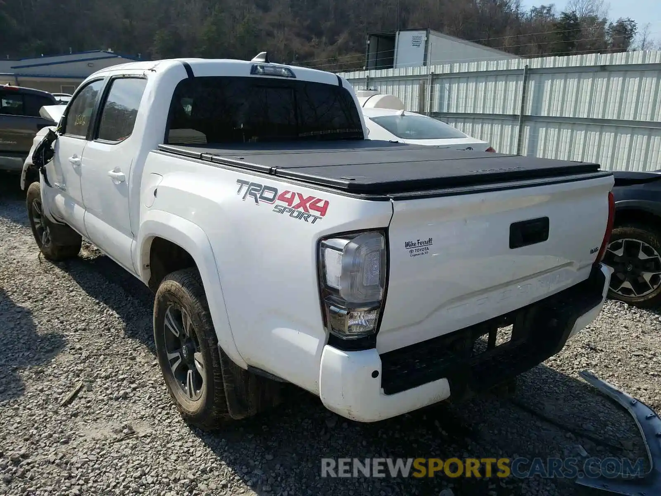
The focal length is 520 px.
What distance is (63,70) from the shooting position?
37.3m

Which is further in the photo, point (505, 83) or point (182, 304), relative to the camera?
point (505, 83)

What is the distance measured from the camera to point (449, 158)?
3221 mm

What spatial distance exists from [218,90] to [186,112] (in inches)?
12.6

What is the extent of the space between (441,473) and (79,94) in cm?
432

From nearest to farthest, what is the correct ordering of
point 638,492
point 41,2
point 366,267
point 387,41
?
1. point 366,267
2. point 638,492
3. point 387,41
4. point 41,2

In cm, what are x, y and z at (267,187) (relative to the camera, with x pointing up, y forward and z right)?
(27, 229, -28)

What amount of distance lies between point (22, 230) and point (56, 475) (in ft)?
19.2

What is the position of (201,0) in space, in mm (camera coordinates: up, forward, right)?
(36575, 77062, -19004)

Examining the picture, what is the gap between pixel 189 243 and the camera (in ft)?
8.61

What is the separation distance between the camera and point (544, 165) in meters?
2.81

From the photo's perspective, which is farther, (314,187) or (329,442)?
(329,442)

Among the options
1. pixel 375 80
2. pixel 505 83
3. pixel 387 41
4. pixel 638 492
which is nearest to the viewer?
pixel 638 492

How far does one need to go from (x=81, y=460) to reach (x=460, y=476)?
1990 mm

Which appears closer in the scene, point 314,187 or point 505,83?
point 314,187

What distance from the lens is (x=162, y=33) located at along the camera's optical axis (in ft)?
202

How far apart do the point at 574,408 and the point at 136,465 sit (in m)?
2.63

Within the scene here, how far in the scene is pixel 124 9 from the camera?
238ft

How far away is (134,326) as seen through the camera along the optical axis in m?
4.34

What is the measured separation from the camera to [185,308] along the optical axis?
9.12 feet

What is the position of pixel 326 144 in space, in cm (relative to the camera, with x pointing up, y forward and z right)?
(80, 405, -3)

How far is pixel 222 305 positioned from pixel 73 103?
343 centimetres

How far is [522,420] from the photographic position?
3.17 metres
